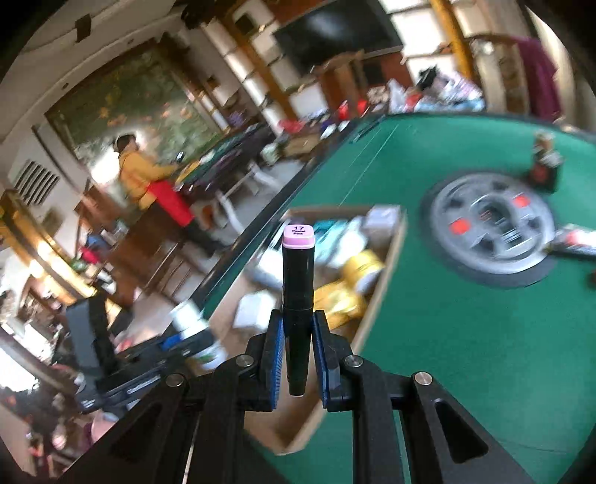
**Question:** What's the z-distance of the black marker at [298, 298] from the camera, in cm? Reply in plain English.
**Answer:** About 10.1 centimeters.

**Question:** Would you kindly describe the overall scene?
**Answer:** The view is tilted and shows a cluttered indoor room with a green-topped table in the foreground, where an open box of assorted items sits near a round grey object. In the background there are wooden chairs, another table with things on it, and a large dark screen high on the wall. Someone in a yellow top is standing by the far table.

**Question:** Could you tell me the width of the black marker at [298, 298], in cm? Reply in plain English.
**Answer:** Probably around 1.4 centimeters.

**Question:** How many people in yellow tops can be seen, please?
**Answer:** Just one

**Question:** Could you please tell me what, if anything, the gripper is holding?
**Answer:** The gripper is holding a black marker with a pink top upright between its jaws.

